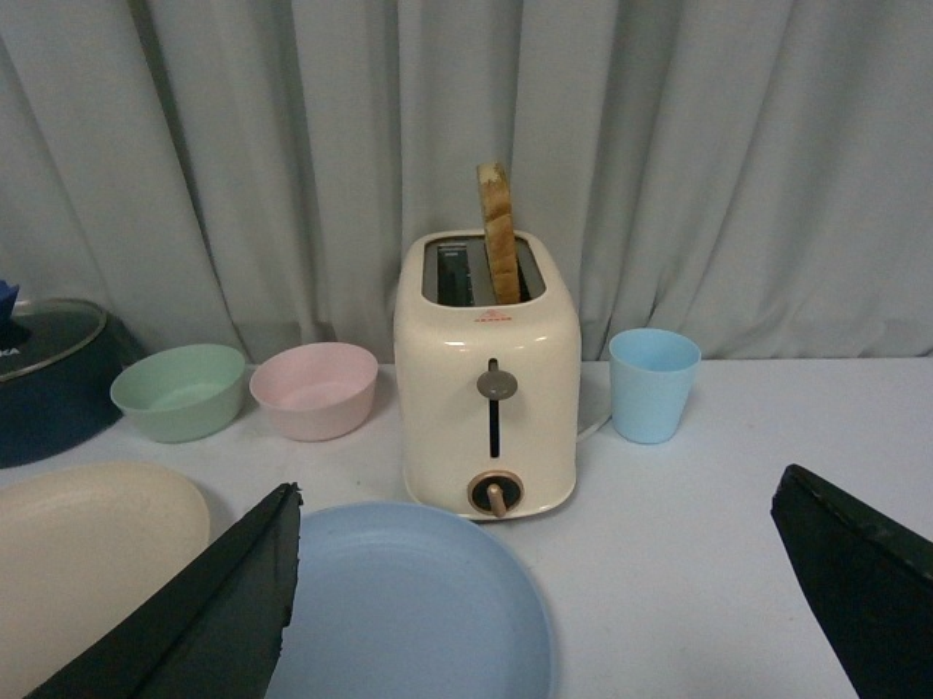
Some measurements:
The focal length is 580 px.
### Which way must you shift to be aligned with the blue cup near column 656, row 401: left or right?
right

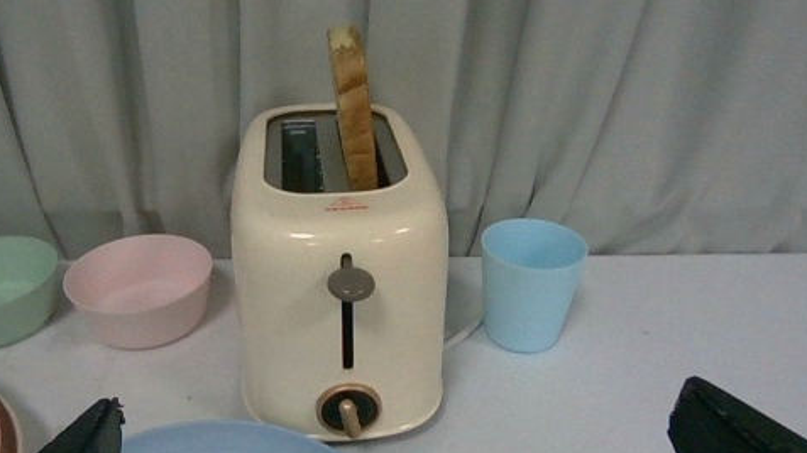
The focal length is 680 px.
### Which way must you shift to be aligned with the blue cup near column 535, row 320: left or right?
right

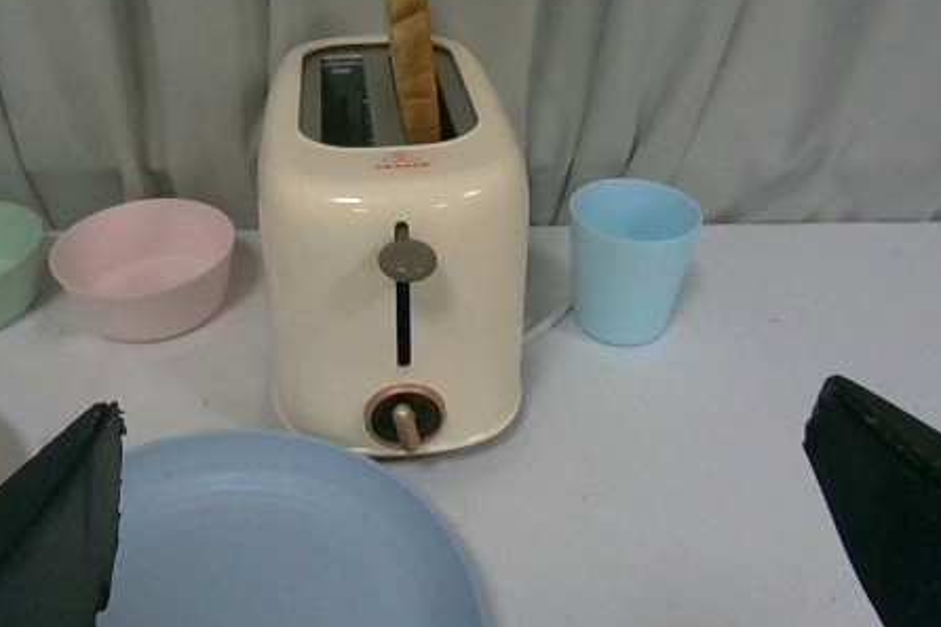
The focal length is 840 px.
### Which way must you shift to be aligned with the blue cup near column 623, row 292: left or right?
right

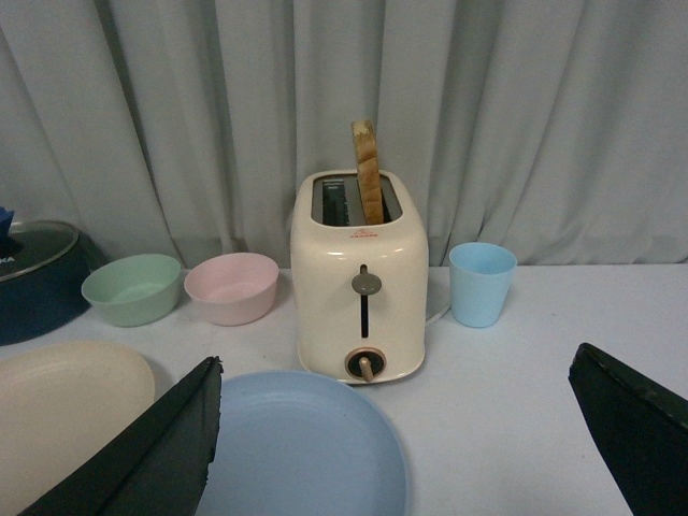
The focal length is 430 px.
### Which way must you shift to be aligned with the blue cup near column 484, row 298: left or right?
right

